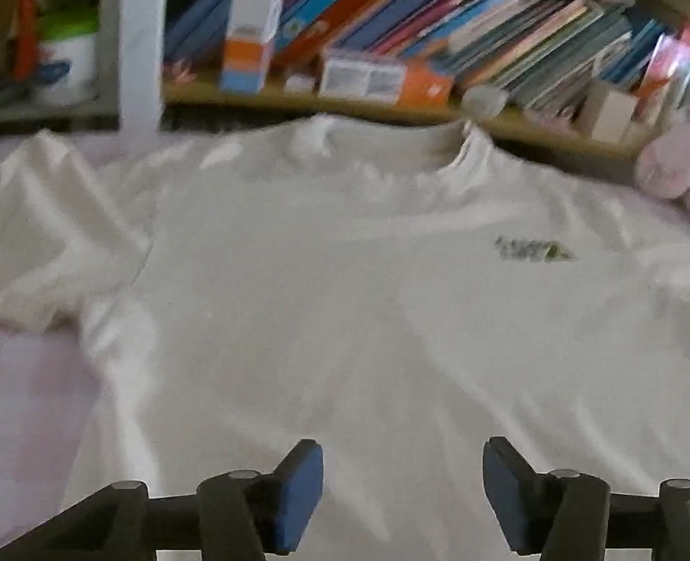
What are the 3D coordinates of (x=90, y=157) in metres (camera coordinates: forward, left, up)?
(0.451, 0.241, 0.117)

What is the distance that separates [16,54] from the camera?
442 millimetres

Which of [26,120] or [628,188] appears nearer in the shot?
[26,120]

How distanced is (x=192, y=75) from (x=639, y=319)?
493 mm

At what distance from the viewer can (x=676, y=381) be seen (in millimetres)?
338

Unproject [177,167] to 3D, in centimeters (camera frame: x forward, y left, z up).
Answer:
(44.1, 14.7, 9.8)

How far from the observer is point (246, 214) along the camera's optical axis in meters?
0.41

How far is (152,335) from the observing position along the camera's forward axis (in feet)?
0.97

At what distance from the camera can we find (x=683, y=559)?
5.7cm

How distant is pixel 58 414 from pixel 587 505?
0.847ft

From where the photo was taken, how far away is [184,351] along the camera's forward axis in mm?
291

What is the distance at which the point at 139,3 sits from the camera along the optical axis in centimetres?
41.9

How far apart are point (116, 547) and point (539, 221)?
48.1 centimetres

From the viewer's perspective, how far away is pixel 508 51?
0.59 meters

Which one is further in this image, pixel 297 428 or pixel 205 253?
pixel 205 253

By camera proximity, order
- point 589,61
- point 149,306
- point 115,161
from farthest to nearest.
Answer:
point 589,61 → point 115,161 → point 149,306

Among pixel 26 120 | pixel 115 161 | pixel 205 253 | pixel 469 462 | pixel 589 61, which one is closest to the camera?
pixel 469 462

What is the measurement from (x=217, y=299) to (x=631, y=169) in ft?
2.03

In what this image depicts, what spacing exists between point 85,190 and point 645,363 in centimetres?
44.3

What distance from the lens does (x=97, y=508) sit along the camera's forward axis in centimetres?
8.3

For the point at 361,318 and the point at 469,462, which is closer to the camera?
the point at 469,462

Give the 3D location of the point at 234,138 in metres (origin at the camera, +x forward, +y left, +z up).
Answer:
(0.490, 0.106, 0.135)

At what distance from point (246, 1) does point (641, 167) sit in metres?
0.52
